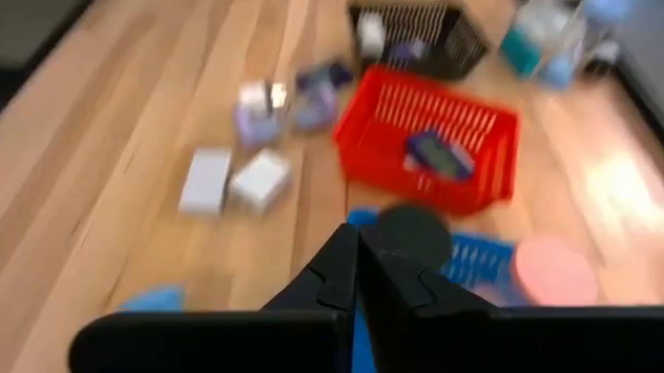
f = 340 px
> From the camera, how far is the spot at (399, 285), in mm? Answer in JSON.
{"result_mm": 66}
> Tell me the distance from the viewpoint to the spot at (166, 292). Report lengths in mm. Answer in JSON.
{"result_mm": 243}
> In this image, is the spot at (395, 212) over 100 millimetres away from the camera? Answer in JSON.
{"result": true}
